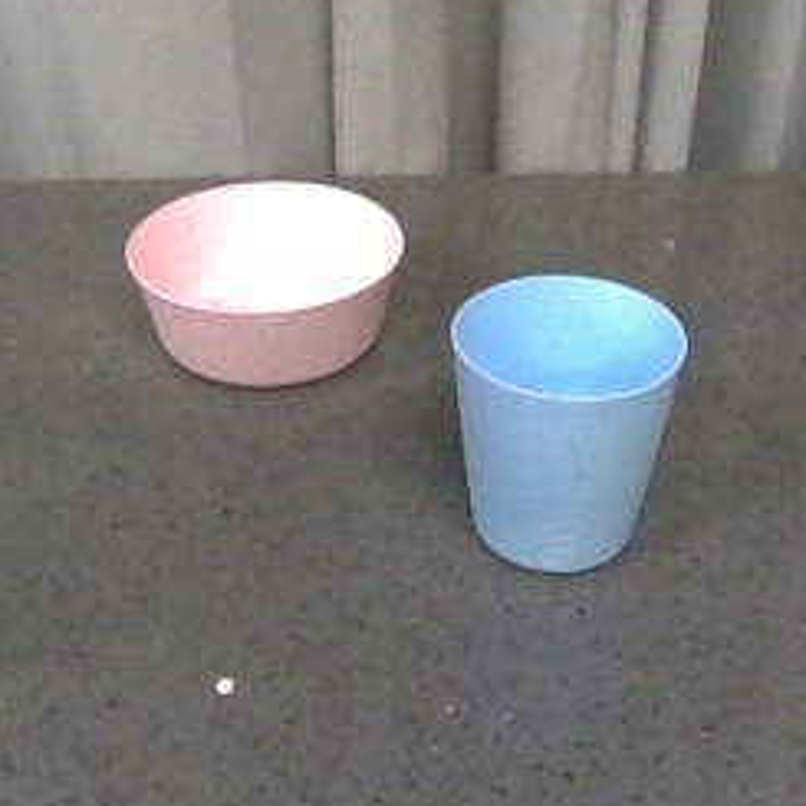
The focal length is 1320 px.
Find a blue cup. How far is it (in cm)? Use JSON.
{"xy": [567, 363], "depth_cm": 47.8}
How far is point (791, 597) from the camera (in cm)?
44.8
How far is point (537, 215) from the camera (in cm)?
69.7
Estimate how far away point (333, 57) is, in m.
0.705
